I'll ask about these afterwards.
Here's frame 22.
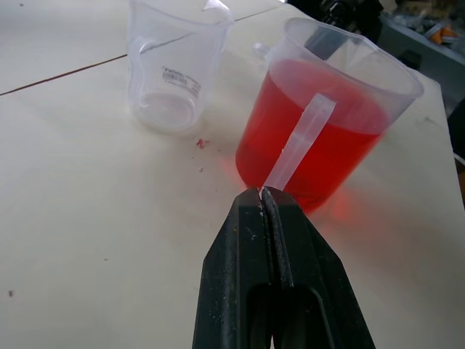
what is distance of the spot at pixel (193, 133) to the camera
That's 0.237 m.
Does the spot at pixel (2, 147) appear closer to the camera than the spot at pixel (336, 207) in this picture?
Yep
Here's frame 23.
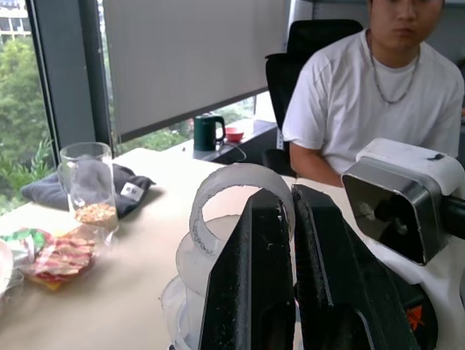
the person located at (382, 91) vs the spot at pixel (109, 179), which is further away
I think the person located at (382, 91).
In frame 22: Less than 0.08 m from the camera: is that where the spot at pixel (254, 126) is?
Nope
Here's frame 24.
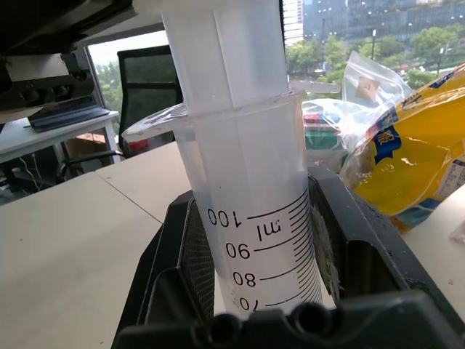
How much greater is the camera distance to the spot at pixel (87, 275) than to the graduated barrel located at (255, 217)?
The spot at pixel (87, 275) sits 0.221 m further back.
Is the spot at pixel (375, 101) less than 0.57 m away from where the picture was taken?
Yep
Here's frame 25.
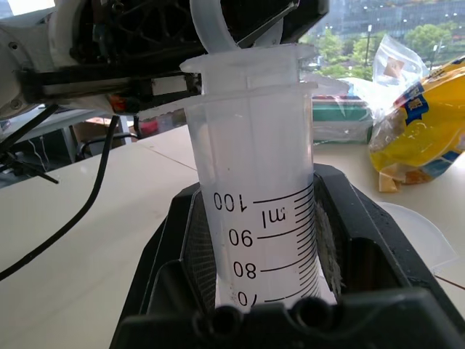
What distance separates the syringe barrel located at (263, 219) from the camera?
Roughly 0.075 m from the viewpoint.
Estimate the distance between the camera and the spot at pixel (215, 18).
It's about 0.070 m away.
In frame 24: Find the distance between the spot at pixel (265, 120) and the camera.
Close to 0.067 m.
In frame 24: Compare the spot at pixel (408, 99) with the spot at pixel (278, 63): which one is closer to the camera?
The spot at pixel (278, 63) is the nearer one.
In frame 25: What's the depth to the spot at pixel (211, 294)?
I'd estimate 0.075 m.
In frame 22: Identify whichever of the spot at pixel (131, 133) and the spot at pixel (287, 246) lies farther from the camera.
The spot at pixel (131, 133) is the more distant one.
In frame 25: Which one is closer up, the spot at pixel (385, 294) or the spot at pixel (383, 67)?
The spot at pixel (385, 294), by the look of it.
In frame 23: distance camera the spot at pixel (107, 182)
I'd say 0.444 m.
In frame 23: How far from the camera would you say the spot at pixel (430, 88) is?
About 0.877 m.
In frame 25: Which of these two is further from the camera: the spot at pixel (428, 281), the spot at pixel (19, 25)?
The spot at pixel (19, 25), it's more distant.
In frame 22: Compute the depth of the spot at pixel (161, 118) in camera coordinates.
It's roughly 0.225 m from the lens.
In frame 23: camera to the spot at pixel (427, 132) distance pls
It's roughly 0.906 m from the lens.
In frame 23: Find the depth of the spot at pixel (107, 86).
It's roughly 0.782 m from the lens.
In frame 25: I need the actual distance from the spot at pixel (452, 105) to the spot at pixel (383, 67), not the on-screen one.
That's roughly 0.131 m.
